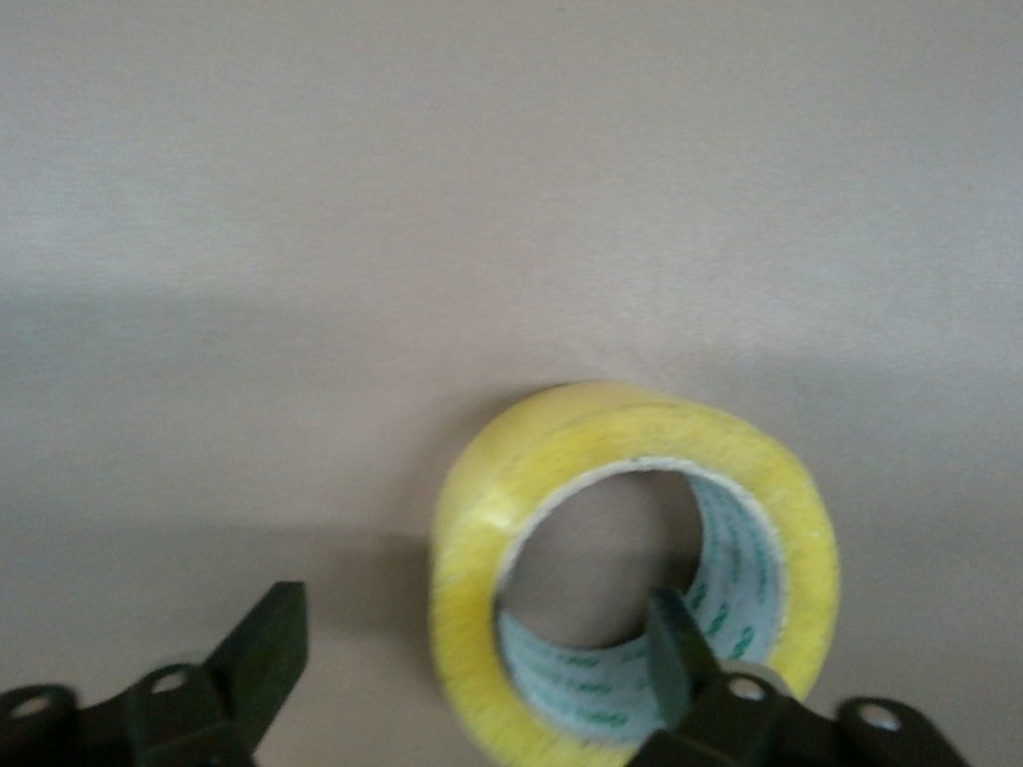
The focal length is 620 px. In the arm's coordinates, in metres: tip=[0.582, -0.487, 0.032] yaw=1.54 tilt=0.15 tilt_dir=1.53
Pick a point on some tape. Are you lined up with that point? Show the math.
Tape: at (537, 702)
Spot straight below the gripper: (477, 624)
Error right in the image ≈ 0.015 m
Error up in the image ≈ -0.018 m
Image right, in the arm's axes = (cos(yaw), sin(yaw)) = (cos(1.54), sin(1.54)) = (0.031, 1.000)
Image up, in the arm's axes = (-sin(yaw), cos(yaw)) = (-1.000, 0.031)
Move = error right * image right + error up * image up = 0.015 * (0.031, 1.000) + (-0.018) * (-1.000, 0.031) = (0.018, 0.014) m
Target = tip + move = (0.582, -0.487) + (0.018, 0.014) = (0.600, -0.473) m
Distance to move = sqrt(0.018^2 + 0.014^2) = 0.023 m
Lined up (within 0.02 m)? 0.023 >= 0.02, so no
